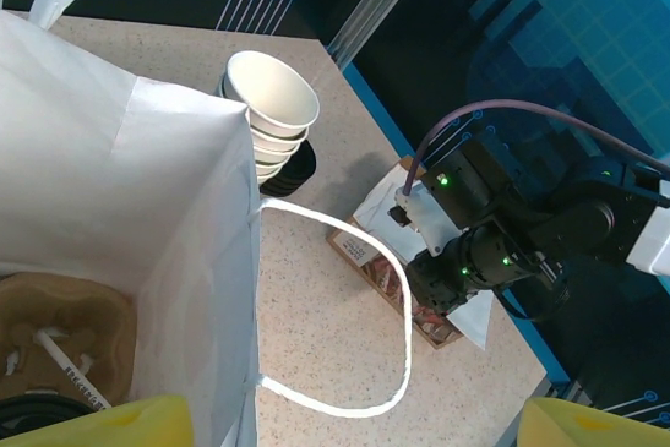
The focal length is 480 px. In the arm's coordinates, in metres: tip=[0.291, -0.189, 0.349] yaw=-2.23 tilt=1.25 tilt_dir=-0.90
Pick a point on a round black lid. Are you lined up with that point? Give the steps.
Round black lid: at (11, 412)
Where the gripper would land if lowered vertically: below the image
Offset right in the image ≈ -0.060 m
Offset up in the image ≈ 0.051 m
Image right, in the arm's axes = (cos(yaw), sin(yaw)) = (cos(-2.23), sin(-2.23)) = (-0.612, -0.790)
Image up, in the arm's axes = (-sin(yaw), cos(yaw)) = (0.790, -0.612)
Move = offset right × image right + offset up × image up = -0.060 × (-0.612, -0.790) + 0.051 × (0.790, -0.612) = (0.077, 0.016) m
Target = tip + move = (0.291, -0.189) + (0.077, 0.016) = (0.368, -0.173) m
Length of the move = √(0.077² + 0.016²) = 0.079 m
Lined up (within 0.02 m)? 0.079 ≥ 0.02, so no
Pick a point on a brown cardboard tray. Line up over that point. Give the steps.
Brown cardboard tray: at (30, 301)
Where the gripper would land if lowered vertically: below the image
Offset right in the image ≈ -0.081 m
Offset up in the image ≈ 0.156 m
Image right, in the arm's axes = (cos(yaw), sin(yaw)) = (cos(-2.23), sin(-2.23)) = (-0.612, -0.790)
Image up, in the arm's axes = (-sin(yaw), cos(yaw)) = (0.790, -0.612)
Move = offset right × image right + offset up × image up = -0.081 × (-0.612, -0.790) + 0.156 × (0.790, -0.612) = (0.173, -0.031) m
Target = tip + move = (0.291, -0.189) + (0.173, -0.031) = (0.464, -0.220) m
Length of the move = √(0.173² + (-0.031)²) = 0.176 m
Lined up to begin with (within 0.02 m)? 0.176 ≥ 0.02, so no
